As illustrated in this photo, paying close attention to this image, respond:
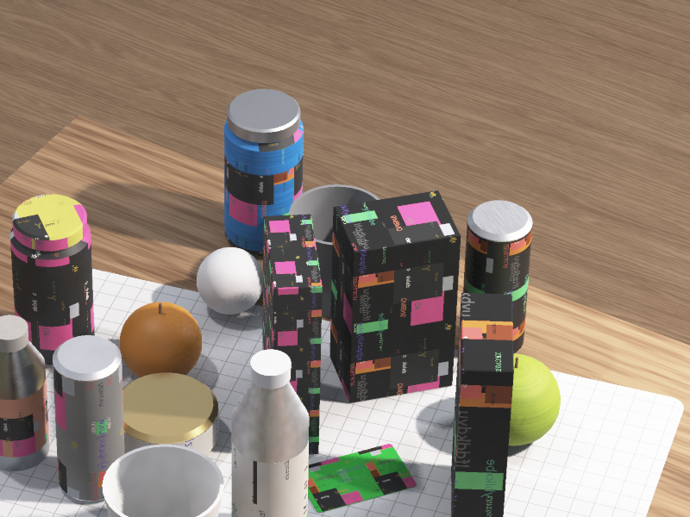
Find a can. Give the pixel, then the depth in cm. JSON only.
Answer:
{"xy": [87, 414], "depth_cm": 236.9}

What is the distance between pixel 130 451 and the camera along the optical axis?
92.57 inches

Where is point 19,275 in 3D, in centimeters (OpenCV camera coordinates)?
(-26.4, 1.4, 250.7)

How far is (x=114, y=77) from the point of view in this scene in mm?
3975

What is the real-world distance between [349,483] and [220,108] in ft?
5.012

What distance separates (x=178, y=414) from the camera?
96.95 inches

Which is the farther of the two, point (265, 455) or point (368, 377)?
point (368, 377)

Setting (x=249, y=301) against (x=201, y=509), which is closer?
(x=201, y=509)

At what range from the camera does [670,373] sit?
2.568 metres

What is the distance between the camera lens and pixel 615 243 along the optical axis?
372.8 centimetres

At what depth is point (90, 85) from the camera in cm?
395.9

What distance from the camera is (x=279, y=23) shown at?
407.7cm

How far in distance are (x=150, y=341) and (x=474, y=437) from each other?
318 mm

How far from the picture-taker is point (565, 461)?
8.140 ft

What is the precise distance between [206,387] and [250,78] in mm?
1526

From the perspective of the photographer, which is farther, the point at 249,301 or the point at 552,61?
the point at 552,61

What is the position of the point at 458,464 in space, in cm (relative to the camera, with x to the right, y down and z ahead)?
(8.6, 15.6, 234.5)

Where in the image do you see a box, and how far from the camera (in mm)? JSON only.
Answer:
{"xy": [482, 405], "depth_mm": 2307}

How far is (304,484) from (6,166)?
155.1 cm
